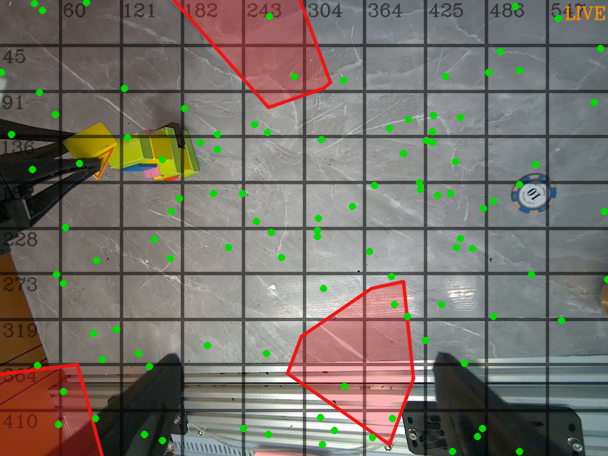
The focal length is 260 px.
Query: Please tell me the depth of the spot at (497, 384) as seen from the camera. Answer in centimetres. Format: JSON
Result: {"value_cm": 33.0}
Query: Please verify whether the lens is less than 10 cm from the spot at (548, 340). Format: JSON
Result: {"value": false}
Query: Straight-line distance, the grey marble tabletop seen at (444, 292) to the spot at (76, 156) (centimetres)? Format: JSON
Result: {"value_cm": 43.2}
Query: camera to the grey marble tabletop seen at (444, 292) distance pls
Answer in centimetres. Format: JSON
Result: {"value_cm": 32.5}
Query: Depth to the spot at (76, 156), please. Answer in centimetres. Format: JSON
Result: {"value_cm": 25.3}
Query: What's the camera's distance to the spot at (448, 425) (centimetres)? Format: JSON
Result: {"value_cm": 8.7}
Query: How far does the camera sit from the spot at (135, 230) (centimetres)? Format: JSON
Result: {"value_cm": 46.6}
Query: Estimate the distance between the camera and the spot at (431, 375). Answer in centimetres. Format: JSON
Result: {"value_cm": 35.2}
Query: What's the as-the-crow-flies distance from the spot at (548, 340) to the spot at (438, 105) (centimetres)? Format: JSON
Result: {"value_cm": 28.8}
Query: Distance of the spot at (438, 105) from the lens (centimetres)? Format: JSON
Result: {"value_cm": 28.9}
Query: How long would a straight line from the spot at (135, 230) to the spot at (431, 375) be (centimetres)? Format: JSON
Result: {"value_cm": 52.6}
